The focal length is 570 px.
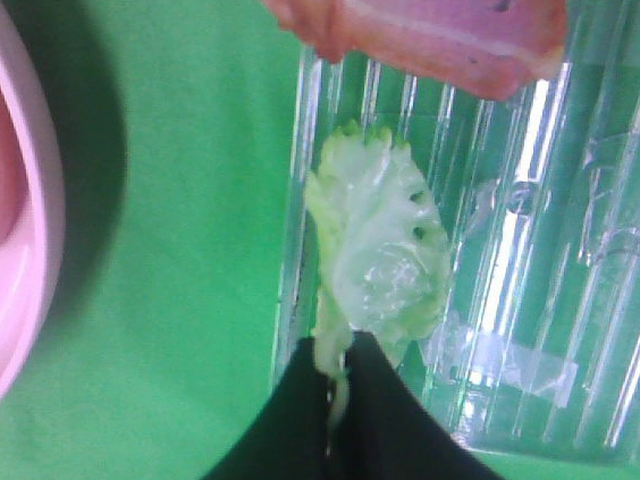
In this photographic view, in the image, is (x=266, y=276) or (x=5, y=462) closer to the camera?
(x=266, y=276)

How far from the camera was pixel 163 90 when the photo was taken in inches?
6.55

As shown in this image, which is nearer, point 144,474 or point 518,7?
point 518,7

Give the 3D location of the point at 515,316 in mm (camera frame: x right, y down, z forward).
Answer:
(64, 25, 187)

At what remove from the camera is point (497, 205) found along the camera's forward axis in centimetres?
17.5

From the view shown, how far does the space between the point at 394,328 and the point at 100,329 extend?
0.327 ft

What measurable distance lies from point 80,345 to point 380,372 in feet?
0.446

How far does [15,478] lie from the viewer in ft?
0.719

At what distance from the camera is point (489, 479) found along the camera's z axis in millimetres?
69

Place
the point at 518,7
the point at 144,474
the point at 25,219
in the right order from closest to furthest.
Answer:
the point at 518,7
the point at 25,219
the point at 144,474

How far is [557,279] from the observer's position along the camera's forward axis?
183 millimetres

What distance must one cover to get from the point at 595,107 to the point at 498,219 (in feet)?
0.137

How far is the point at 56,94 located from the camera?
0.550 feet

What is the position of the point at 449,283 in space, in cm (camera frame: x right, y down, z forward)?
(4.2, 1.4, 18.2)

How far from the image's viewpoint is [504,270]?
0.181m

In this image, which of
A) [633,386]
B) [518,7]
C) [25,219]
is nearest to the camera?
[518,7]

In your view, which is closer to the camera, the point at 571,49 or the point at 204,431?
the point at 571,49

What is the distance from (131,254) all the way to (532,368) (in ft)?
0.454

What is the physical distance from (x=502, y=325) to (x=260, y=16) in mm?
122

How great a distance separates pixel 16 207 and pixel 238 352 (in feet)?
0.271

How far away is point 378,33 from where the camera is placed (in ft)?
0.501

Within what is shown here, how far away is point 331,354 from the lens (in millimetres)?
105

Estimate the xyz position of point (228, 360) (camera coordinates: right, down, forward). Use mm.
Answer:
(-32, 42, 198)
